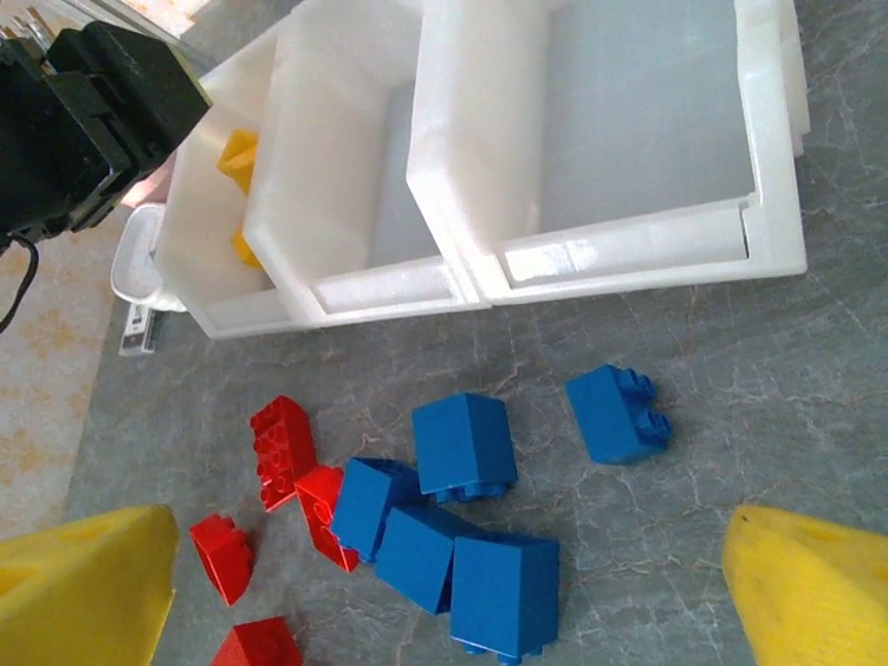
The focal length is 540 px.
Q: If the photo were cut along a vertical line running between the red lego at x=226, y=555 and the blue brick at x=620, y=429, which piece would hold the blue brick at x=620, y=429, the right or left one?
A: right
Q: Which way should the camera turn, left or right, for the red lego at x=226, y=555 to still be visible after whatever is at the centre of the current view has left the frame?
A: left
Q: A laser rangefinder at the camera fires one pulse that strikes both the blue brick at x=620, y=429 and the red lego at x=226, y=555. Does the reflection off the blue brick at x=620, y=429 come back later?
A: no
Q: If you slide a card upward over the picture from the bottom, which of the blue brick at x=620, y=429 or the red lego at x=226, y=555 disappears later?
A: the blue brick
